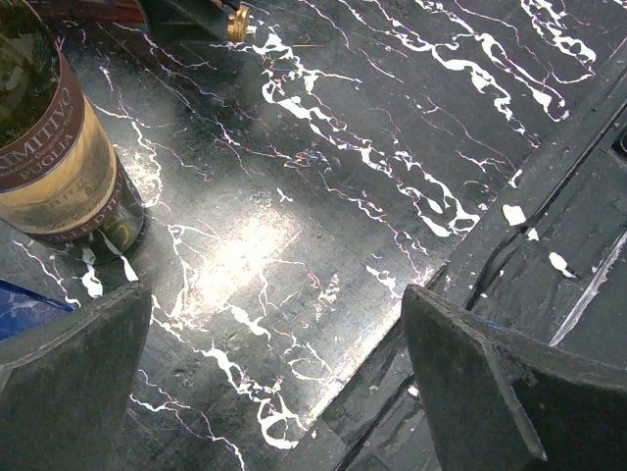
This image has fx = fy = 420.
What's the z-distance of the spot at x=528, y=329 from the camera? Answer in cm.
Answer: approximately 34.7 cm
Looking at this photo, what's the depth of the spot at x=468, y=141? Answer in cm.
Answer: approximately 39.0 cm
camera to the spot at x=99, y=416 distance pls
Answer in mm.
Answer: approximately 104 mm
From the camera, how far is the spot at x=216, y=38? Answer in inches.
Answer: approximately 12.1 in
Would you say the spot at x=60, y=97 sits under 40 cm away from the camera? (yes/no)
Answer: yes
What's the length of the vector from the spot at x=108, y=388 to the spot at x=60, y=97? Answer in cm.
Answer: approximately 12.1 cm
